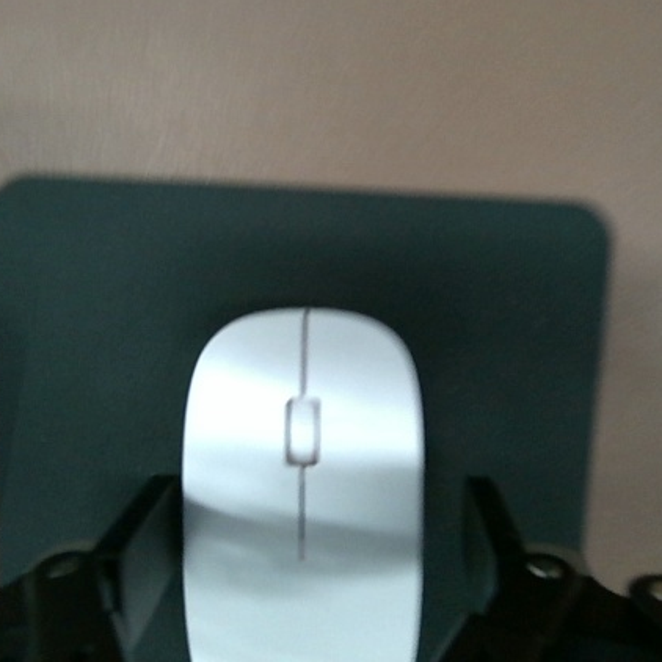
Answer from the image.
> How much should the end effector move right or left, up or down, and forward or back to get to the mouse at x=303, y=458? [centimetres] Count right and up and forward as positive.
(-0.3, 2.3, -1.4)
